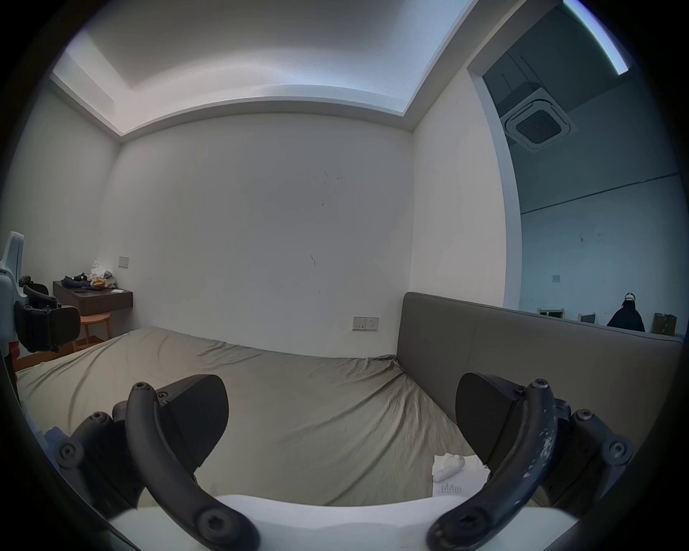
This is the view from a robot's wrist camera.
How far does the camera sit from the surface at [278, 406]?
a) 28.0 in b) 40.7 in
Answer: a) 28.0 in
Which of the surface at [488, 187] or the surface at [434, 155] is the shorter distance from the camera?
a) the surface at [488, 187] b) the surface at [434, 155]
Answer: a) the surface at [488, 187]
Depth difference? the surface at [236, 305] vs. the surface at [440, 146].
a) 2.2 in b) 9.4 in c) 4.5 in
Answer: b) 9.4 in
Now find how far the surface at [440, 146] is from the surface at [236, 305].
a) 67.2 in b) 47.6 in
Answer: a) 67.2 in
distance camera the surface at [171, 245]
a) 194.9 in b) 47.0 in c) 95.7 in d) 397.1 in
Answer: b) 47.0 in
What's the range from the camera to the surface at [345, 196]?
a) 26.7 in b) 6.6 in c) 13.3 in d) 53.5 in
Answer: d) 53.5 in
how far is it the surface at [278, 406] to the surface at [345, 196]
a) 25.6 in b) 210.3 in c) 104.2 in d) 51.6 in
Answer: d) 51.6 in
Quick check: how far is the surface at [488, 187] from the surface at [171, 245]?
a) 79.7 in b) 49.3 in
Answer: a) 79.7 in
